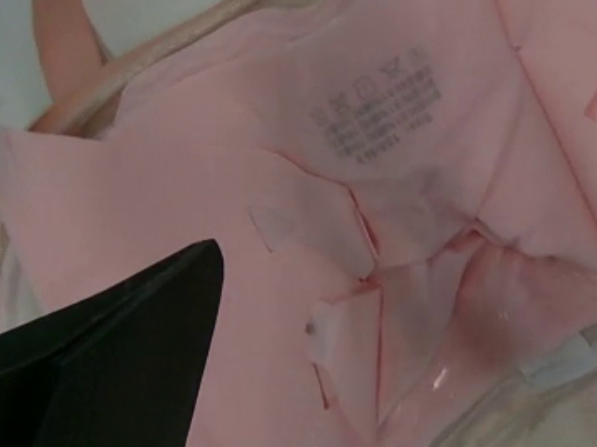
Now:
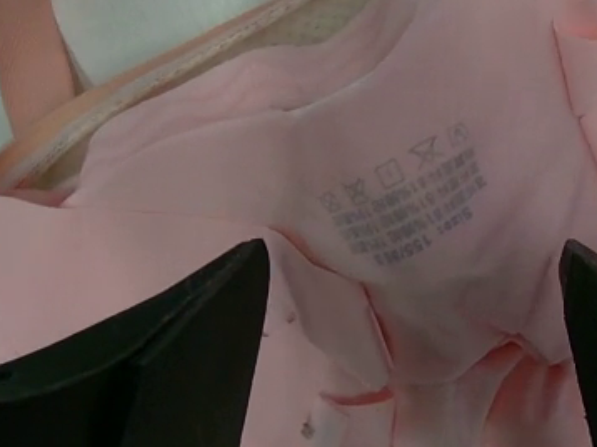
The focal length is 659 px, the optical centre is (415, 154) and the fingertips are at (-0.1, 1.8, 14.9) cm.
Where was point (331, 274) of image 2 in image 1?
[321, 180]
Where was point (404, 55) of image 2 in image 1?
out of view
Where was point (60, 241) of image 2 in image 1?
[101, 171]
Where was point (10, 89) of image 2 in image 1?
[49, 63]
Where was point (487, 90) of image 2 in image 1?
[437, 19]
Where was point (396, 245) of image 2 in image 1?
[373, 144]
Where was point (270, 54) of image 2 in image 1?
[266, 14]
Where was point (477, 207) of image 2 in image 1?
[436, 113]
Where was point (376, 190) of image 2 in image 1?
[354, 101]
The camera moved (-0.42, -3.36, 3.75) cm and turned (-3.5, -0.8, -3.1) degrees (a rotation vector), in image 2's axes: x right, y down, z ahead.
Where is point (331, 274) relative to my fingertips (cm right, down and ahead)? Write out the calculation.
Same point in image 1: (321, 180)
Lens distortion: small
Without the rotation = (321, 180) rotated by (3.5, 0.8, 3.1) degrees = (330, 135)
Disparity in y = 135 - 274 = -139 px
Pixels from centre = 135 - 154 = -19 px
Depth = (focal length · move down - pixels from centre · move ahead) / disparity = (659 · (-3.36) - (-19) · 3.75) / (-139) = (-2214.24 - (-71.25)) / (-139) = -2142.99 / (-139) = 15.4 cm
Right of the camera = (x - centre x) · depth / focal length = (331 - 415) · 15.4 / 659 = -2.0 cm
Down from the camera = (y - centre y) · depth / focal length = (274 - 154) · 15.4 / 659 = 2.8 cm
Offset = (right, down, depth) - fingertips = (-2.0, 2.8, 15.4) - (-0.1, 1.8, 14.9) = (-1.9, 1.0, 0.5) cm
Between the fingers? maybe
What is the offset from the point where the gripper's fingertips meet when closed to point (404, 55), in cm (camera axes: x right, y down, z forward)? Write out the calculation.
Same point in image 1: out of view, so can't triangulate
Depth by eye ≈ 13.9 cm
Right of the camera = (x - centre x) · depth / focal length = (404 - 415) · 13.9 / 659 = -0.2 cm
Down from the camera = (y - centre y) · depth / focal length = (55 - 154) · 13.9 / 659 = -2.1 cm
Offset = (right, down, depth) - fingertips = (-0.2, -2.1, 13.9) - (-0.1, 1.8, 14.9) = (-0.1, -3.9, -1.0) cm
Between the fingers? no
